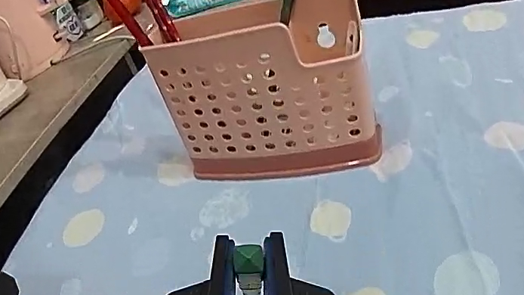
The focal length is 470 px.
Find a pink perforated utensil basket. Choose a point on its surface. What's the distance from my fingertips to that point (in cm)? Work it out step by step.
Where the fingertips would meet: pixel (254, 264), depth: about 12.9 cm
Pink perforated utensil basket: pixel (262, 99), depth: about 39.2 cm
Ahead = object depth - fingertip depth = 39.2 - 12.9 = 26.3 cm
Right of the fingertips: about 0.8 cm
Down from the fingertips: about -6.6 cm
Total distance = sqrt(ahead^2 + right^2 + down^2) = sqrt(26.3^2 + 0.8^2 + (-6.6)^2) = 27.1 cm
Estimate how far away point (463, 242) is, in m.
0.304
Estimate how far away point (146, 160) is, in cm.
52.0
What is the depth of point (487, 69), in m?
0.460
